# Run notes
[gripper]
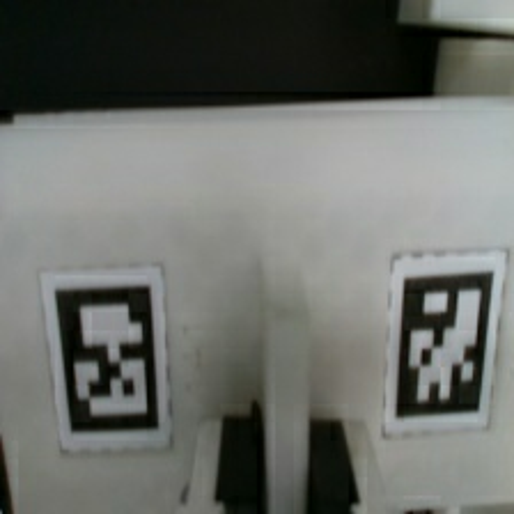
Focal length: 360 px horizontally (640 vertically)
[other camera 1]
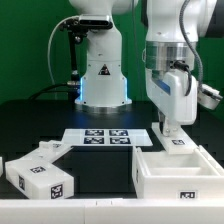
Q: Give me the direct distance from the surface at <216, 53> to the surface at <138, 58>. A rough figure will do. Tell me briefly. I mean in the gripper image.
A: 3 cm or so.
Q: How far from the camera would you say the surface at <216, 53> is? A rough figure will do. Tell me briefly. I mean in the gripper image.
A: Maybe 13 cm.
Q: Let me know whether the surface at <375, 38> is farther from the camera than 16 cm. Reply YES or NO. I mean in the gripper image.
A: NO
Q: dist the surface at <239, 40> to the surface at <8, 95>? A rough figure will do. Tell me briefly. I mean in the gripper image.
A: 9 cm
